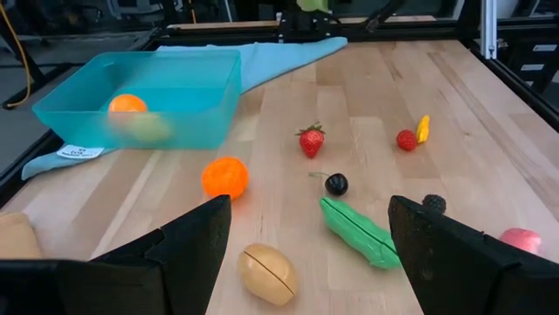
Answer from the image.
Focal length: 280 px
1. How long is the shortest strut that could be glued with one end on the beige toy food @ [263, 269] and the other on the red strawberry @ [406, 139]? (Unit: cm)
22.4 centimeters
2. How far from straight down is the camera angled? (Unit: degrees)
48 degrees
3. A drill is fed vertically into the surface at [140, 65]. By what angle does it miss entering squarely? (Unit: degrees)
81 degrees
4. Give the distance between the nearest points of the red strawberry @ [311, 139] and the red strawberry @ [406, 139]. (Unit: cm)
9.6 centimeters
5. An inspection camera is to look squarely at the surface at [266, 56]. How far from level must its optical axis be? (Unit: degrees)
89 degrees
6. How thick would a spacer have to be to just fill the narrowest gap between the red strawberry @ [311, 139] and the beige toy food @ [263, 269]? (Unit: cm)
15.2 centimeters
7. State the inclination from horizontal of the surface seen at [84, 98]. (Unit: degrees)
86 degrees
